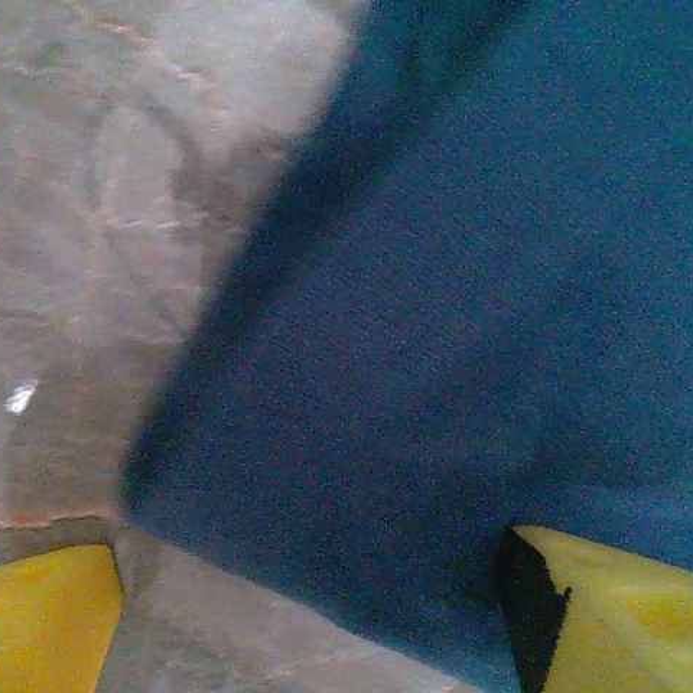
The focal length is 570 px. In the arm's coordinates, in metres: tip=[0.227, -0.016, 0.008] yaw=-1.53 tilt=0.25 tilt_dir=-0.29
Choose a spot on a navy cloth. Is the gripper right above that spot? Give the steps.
Navy cloth: at (484, 321)
Where the gripper would land: (303, 558)
Error right in the image: about 0.028 m
Error up in the image: about 0.039 m
Image right, in the arm's axes = (cos(yaw), sin(yaw)) = (cos(-1.53), sin(-1.53)) = (0.041, -0.999)
Image up, in the arm's axes = (-sin(yaw), cos(yaw)) = (0.999, 0.041)
Move = error right * image right + error up * image up = 0.028 * (0.041, -0.999) + 0.039 * (0.999, 0.041) = (0.040, -0.026) m
Goal = tip + move = (0.227, -0.016) + (0.040, -0.026) = (0.267, -0.042) m
Length of the move = sqrt(0.040^2 + (-0.026)^2) = 0.048 m
Lined up (within 0.02 m)? 0.048 >= 0.02, so no
